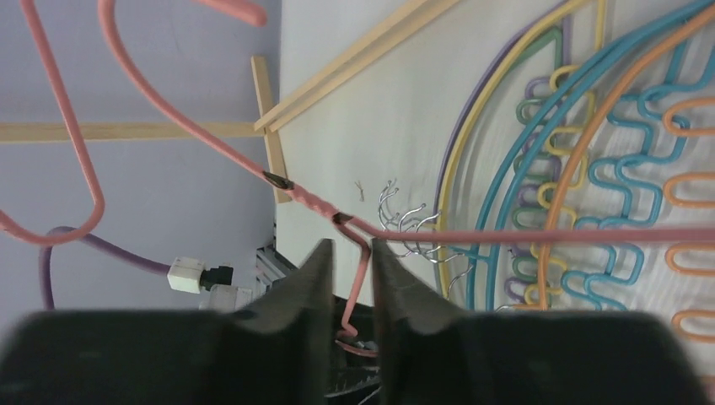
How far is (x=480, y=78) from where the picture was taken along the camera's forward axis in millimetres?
353

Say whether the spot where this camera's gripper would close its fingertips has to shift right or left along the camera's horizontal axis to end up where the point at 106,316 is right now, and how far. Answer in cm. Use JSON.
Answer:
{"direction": "left", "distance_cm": 2.2}

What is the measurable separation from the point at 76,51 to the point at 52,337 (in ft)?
2.10

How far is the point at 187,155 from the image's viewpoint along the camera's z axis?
653 millimetres

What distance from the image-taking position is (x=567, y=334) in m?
0.03

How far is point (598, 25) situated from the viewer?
0.888ft

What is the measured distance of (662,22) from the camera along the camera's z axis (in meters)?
0.23

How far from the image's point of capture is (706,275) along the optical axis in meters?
0.25

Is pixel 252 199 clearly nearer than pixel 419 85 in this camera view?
No

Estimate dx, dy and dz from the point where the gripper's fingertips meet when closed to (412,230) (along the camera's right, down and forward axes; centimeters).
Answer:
(7.2, 1.6, 30.2)

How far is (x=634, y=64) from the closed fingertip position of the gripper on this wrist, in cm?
23.9

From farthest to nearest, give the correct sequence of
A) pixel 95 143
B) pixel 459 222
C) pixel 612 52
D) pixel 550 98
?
pixel 95 143 → pixel 459 222 → pixel 550 98 → pixel 612 52

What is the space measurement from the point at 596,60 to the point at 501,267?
0.20 meters

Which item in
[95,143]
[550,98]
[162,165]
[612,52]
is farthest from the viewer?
[162,165]

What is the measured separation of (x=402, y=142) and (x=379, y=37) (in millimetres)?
120

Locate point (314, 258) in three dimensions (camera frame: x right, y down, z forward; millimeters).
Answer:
(-15, 20, 132)

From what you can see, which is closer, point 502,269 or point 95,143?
point 502,269

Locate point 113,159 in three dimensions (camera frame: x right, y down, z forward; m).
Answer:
(-0.388, -0.070, 0.579)

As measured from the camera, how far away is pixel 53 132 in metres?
0.46

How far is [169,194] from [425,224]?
47.4 cm

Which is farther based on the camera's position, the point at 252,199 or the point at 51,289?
the point at 252,199

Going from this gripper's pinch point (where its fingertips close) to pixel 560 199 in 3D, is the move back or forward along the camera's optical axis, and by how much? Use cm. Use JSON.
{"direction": "forward", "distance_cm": 14.2}

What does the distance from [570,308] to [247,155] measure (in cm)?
59.7

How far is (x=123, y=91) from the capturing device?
21.97 inches

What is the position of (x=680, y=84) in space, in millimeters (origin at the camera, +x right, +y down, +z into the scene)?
(213, -78, 237)

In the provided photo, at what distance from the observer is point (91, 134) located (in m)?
0.48

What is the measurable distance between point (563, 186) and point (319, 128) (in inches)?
14.57
